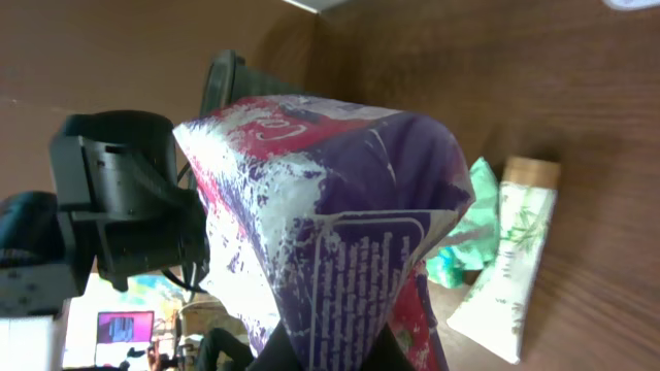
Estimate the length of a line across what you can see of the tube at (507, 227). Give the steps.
Physical size ≈ 20.5 cm
Edges: (482, 345), (523, 159)
Apparent size = sqrt((523 - 482)^2 + (345 - 159)^2) = 190 px
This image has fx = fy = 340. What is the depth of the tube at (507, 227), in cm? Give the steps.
Distance = focal length * physical size / apparent size = 340 * 20.5 / 190 = 36.7 cm
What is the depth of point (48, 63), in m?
0.76
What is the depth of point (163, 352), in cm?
209.2
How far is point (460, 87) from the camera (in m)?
0.47
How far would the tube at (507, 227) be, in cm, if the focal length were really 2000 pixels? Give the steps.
Distance = focal length * physical size / apparent size = 2000 * 20.5 / 190 = 215.8 cm
